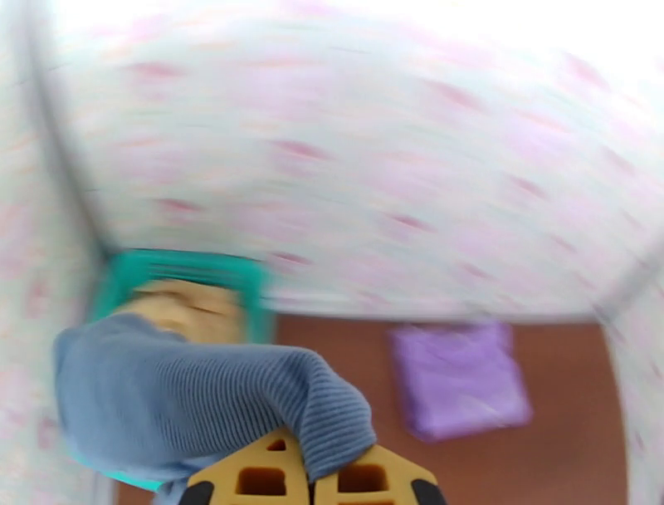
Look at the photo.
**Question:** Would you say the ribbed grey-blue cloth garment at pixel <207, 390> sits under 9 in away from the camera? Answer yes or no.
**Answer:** yes

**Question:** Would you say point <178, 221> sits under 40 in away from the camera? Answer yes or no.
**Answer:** yes

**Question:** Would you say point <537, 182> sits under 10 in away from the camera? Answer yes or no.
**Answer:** no

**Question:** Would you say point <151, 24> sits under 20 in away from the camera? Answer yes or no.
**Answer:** yes

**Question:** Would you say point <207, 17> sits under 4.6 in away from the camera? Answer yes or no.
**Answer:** no

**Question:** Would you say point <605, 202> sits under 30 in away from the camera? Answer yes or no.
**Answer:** yes

